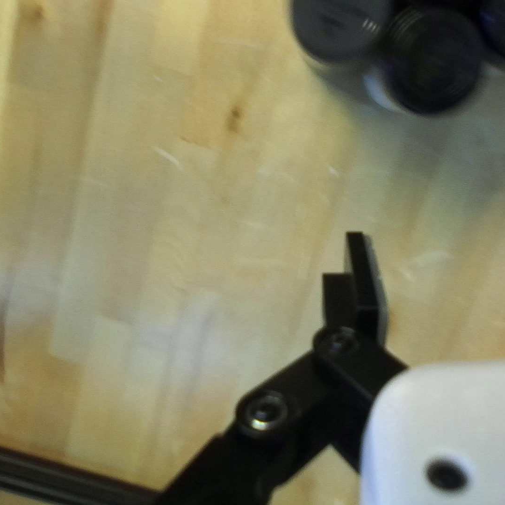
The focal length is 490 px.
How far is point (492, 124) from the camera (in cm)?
31.8
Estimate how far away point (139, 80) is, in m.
0.316
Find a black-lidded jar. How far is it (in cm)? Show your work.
Position in the image: (420, 79)
Opposite edges: (383, 40), (474, 86)
Size in the image = √((474 − 383)² + (86 − 40)²) = 102 px
Physical size ≈ 4.4 cm
Distance from the camera = focal length × physical size / size in the image = 490 × 4.4 / 102 = 21.1 cm
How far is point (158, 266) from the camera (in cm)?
34.9
